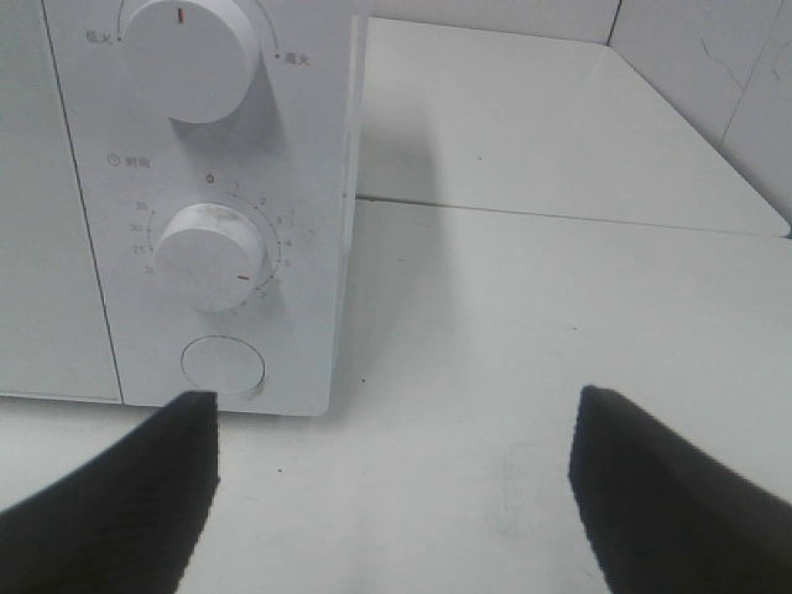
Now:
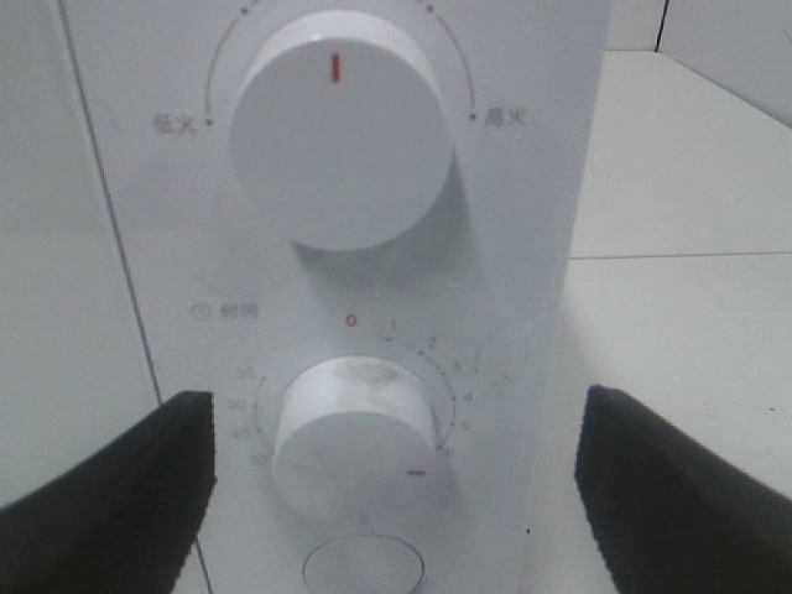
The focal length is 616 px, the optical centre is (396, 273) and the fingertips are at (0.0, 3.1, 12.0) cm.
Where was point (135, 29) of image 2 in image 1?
out of view
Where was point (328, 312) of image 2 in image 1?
[194, 171]
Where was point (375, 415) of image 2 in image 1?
[216, 233]
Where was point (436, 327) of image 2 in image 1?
[265, 191]
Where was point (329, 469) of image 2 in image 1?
[188, 267]
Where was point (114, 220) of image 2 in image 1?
[61, 94]
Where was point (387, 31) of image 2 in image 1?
out of view
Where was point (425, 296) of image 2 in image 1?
[256, 168]
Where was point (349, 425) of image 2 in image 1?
[199, 237]
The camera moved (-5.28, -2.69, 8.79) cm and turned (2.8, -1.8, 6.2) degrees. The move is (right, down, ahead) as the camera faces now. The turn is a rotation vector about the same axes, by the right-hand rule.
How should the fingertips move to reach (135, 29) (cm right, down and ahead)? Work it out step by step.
Match in image 1: out of view, so can't triangulate
Depth ≈ 10.8 cm
Right of the camera = (x - centre x) * depth / focal length = (135 - 396) * 10.8 / 616 = -4.6 cm
Down from the camera = (y - centre y) * depth / focal length = (29 - 273) * 10.8 / 616 = -4.3 cm
Offset = (right, down, depth) - fingertips = (-4.6, -4.3, 10.8) - (0.0, 3.1, 12.0) = (-4.6, -7.4, -1.2) cm
Between the fingers? no
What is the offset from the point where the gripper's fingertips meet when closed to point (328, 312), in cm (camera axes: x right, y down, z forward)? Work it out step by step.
Match in image 1: (194, 171)
Lens distortion: small
Corrected for the turn = (194, 171) rotated by (-2.8, 1.8, -6.2) degrees = (208, 223)
Shift in x = 208 - 328 = -120 px
Pixels from centre = 208 - 396 = -188 px
Depth = (focal length * move right - pixels from centre * move ahead) / shift = (616 * (-5.28) - (-188) * 8.79) / (-120) = (-3252.48 - (-1652.52)) / (-120) = -1599.96 / (-120) = 13.3 cm
Right of the camera = (x - centre x) * depth / focal length = (328 - 396) * 13.3 / 616 = -1.5 cm
Down from the camera = (y - centre y) * depth / focal length = (312 - 273) * 13.3 / 616 = 0.8 cm
Offset = (right, down, depth) - fingertips = (-1.5, 0.8, 13.3) - (0.0, 3.1, 12.0) = (-1.5, -2.3, 1.3) cm
Between the fingers? no
